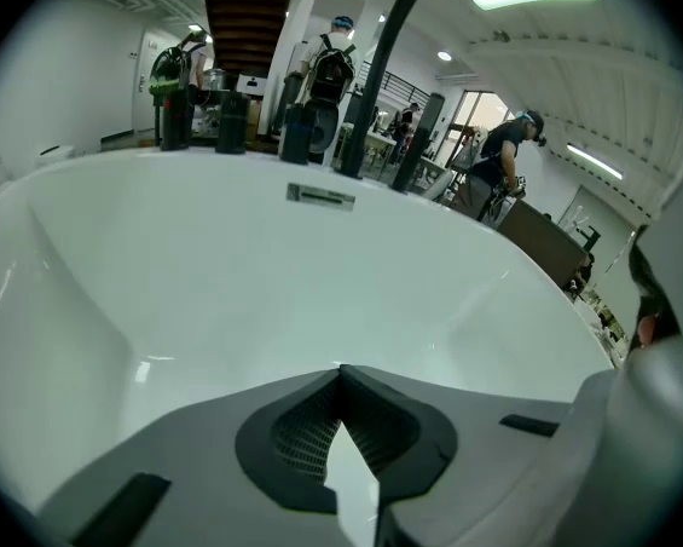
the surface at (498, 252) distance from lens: 47.5 cm
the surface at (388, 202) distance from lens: 30.6 cm
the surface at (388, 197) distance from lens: 29.9 cm
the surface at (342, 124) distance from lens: 195.1 cm
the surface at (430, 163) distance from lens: 229.8 cm
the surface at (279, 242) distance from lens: 31.2 cm
